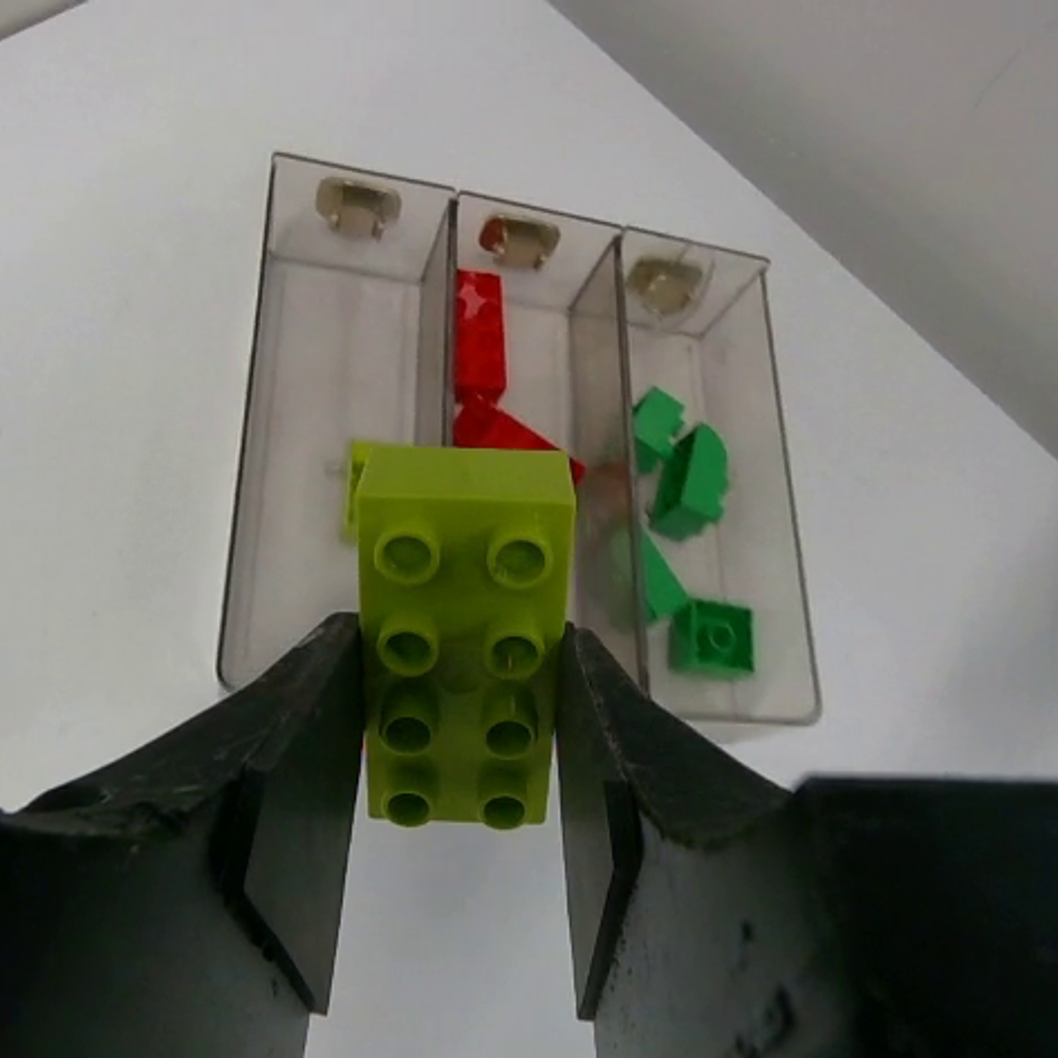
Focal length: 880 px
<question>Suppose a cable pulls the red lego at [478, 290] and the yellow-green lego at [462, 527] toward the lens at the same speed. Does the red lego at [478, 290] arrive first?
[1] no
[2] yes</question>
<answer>1</answer>
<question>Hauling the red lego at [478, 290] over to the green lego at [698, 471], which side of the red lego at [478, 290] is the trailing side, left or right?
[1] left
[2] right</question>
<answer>1</answer>
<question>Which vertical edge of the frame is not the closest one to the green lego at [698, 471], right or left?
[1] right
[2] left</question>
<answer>2</answer>
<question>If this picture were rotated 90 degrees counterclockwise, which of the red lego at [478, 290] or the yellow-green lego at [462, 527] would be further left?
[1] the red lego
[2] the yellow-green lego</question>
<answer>1</answer>
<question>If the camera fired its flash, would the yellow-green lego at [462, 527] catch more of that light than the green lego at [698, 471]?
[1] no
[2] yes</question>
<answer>2</answer>
